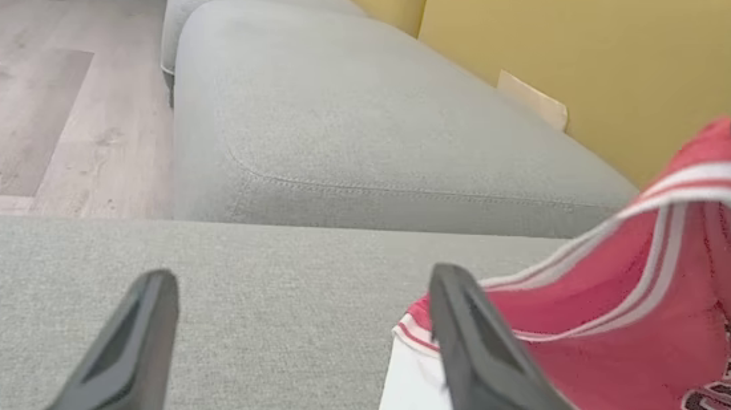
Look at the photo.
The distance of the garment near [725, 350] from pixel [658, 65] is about 28.0 inches.
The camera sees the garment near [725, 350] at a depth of 11.9 inches.
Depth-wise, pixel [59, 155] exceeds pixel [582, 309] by 42.5 inches.
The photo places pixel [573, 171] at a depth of 32.6 inches.
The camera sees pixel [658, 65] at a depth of 36.5 inches.
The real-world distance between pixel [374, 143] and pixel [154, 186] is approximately 29.5 inches.
